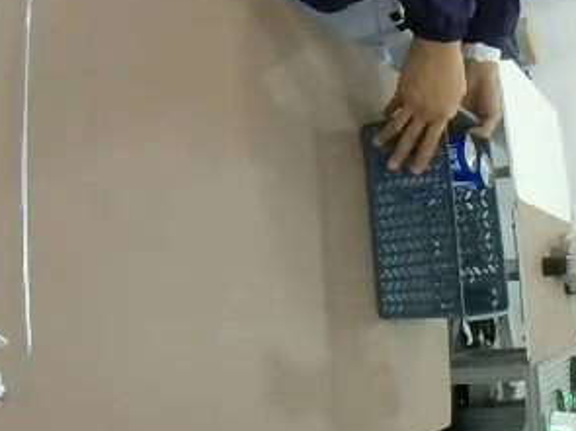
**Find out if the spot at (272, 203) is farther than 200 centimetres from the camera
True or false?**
False.

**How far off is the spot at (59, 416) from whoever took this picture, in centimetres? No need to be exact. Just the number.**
48

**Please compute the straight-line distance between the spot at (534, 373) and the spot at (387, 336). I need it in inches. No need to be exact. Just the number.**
70

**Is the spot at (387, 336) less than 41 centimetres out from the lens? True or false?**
False.

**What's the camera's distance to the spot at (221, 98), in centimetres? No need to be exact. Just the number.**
72

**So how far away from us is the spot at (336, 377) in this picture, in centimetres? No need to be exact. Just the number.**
84

